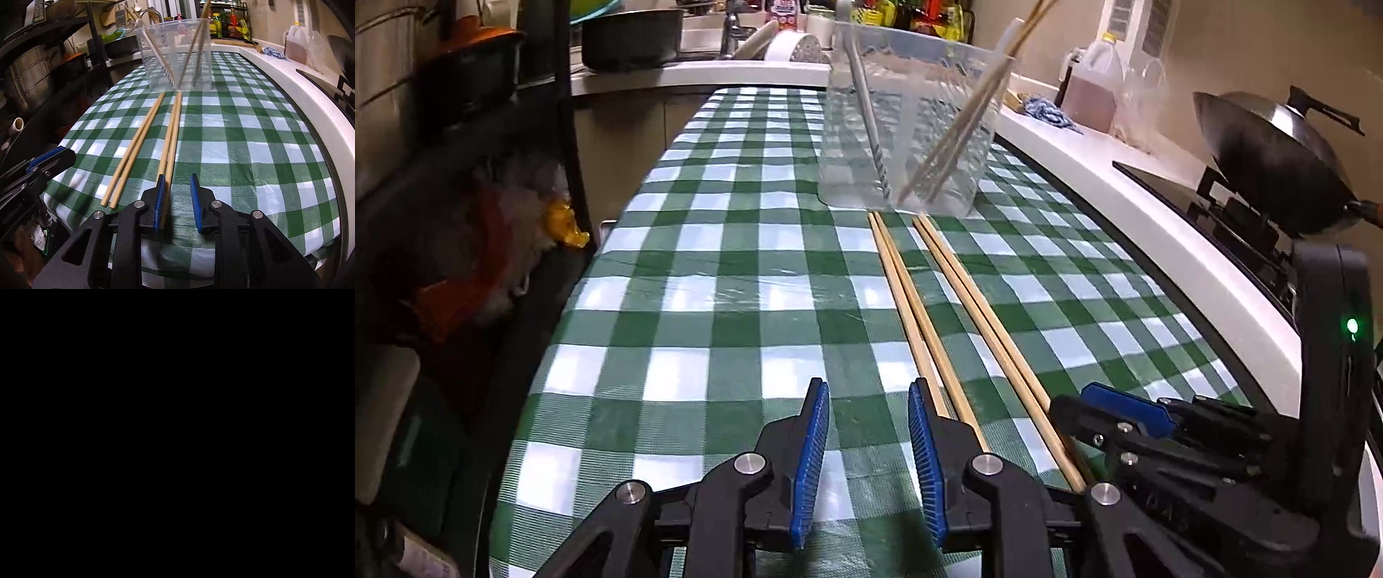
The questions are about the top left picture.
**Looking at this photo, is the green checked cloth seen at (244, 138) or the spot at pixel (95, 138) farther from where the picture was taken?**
spot at pixel (95, 138)

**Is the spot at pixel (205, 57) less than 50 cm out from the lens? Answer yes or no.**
Yes.

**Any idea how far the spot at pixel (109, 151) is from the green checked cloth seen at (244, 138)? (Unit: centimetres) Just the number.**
18.5

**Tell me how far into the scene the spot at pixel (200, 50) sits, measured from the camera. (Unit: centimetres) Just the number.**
21.0

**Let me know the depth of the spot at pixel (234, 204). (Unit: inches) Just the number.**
4.3

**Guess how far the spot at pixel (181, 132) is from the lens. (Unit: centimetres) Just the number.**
18.4

